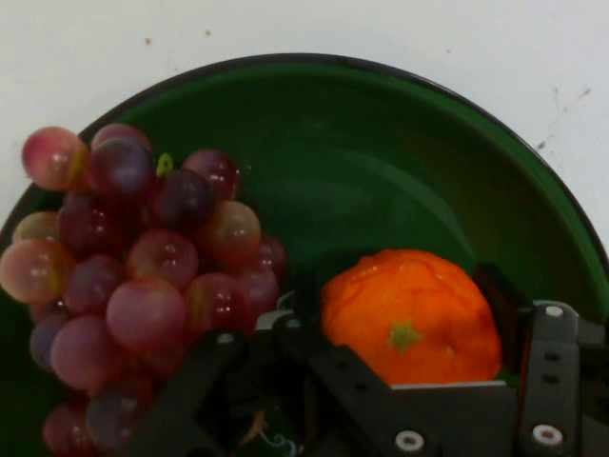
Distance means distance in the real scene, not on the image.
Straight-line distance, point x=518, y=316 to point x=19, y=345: 6.7 inches.
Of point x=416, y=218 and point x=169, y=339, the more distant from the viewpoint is point x=416, y=218.
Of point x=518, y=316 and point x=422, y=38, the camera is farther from point x=422, y=38.
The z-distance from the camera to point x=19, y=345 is 8.3 inches.
